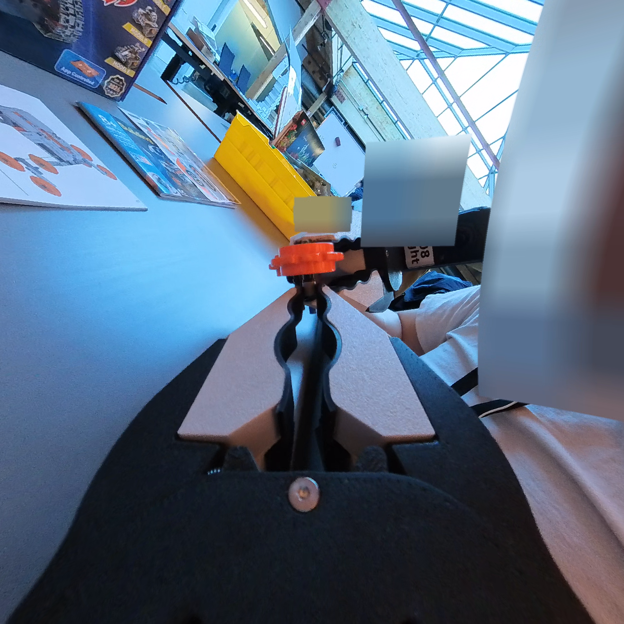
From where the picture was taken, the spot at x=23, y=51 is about 25.0 centimetres away.
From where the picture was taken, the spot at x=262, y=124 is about 415.0 centimetres away.
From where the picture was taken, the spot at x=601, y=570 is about 14.8 centimetres away.
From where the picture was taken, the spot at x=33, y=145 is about 19.6 centimetres away.
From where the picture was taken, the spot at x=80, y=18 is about 26.0 centimetres away.
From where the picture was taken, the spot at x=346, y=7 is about 477.9 centimetres away.
